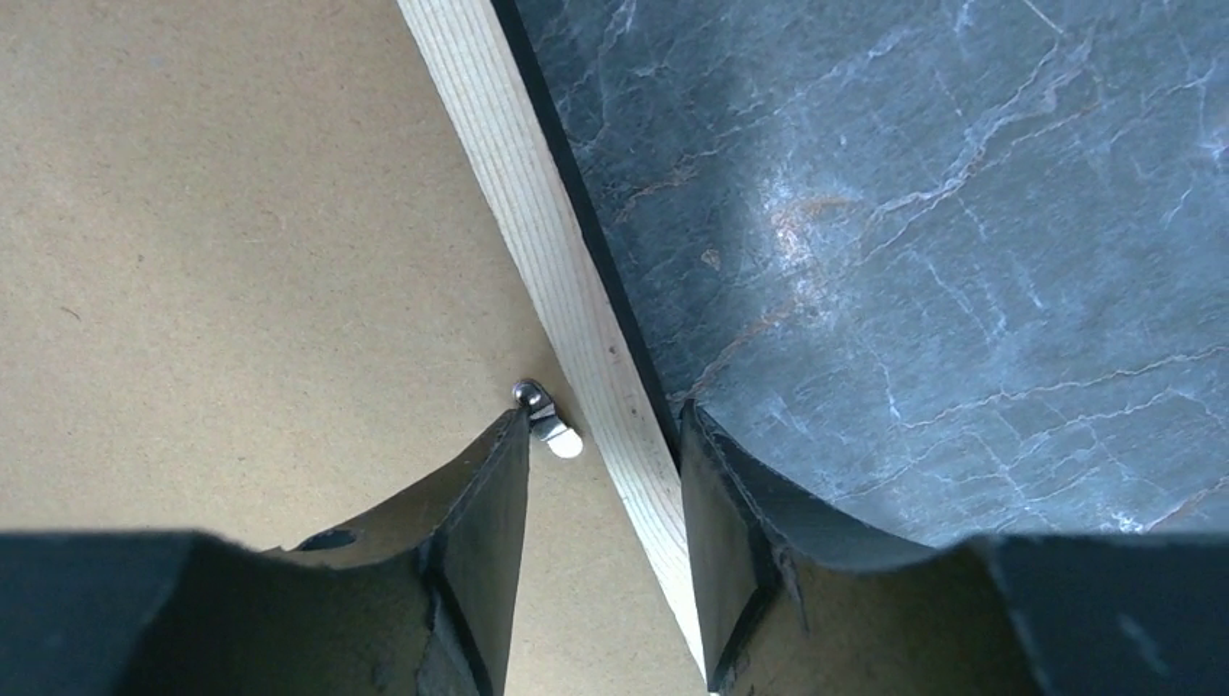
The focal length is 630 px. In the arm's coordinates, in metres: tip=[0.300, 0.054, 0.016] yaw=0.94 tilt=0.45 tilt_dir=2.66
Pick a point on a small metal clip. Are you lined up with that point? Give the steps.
Small metal clip: pixel (548, 427)
Where the gripper would land: (604, 418)
Offset right in the image ≈ -0.014 m
Offset up in the image ≈ -0.006 m
Image right, in the arm's axes = (cos(yaw), sin(yaw)) = (cos(0.94), sin(0.94)) = (0.590, 0.808)
Image up, in the arm's axes = (-sin(yaw), cos(yaw)) = (-0.808, 0.590)
Move = offset right × image right + offset up × image up = -0.014 × (0.590, 0.808) + (-0.006) × (-0.808, 0.590) = (-0.003, -0.015) m
Goal = tip + move = (0.300, 0.054) + (-0.003, -0.015) = (0.297, 0.039) m
Distance to move = √((-0.003)² + (-0.015)²) = 0.015 m
Lined up (within 0.02 m)? 0.015 < 0.02, so yes
